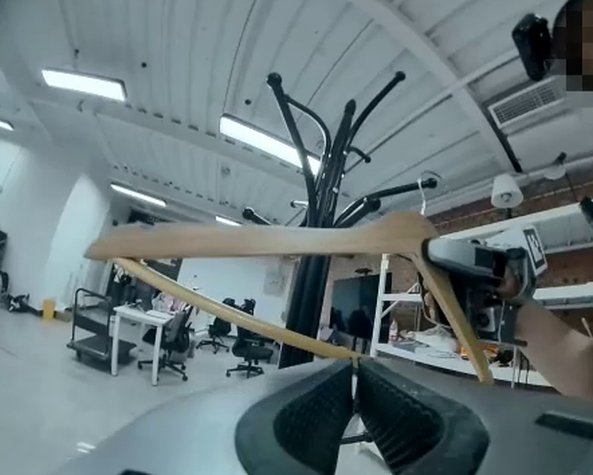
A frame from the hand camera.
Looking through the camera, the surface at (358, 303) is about 2.18 meters away.
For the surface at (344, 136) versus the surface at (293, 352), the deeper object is the surface at (344, 136).
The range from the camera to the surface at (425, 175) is 1.97 meters.
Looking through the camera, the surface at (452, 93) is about 0.95 meters away.
